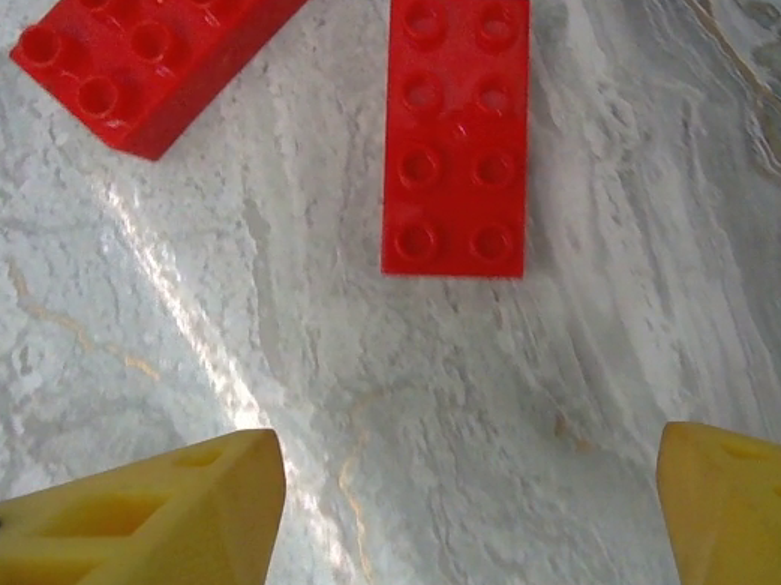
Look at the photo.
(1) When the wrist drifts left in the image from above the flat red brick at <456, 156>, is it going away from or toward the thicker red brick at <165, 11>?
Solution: Toward.
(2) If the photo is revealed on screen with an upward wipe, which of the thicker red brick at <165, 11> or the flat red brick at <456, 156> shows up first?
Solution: The flat red brick.
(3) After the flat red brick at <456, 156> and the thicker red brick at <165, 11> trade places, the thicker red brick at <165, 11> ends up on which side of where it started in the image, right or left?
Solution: Right.
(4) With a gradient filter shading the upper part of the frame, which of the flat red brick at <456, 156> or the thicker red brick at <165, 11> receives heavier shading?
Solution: The thicker red brick.
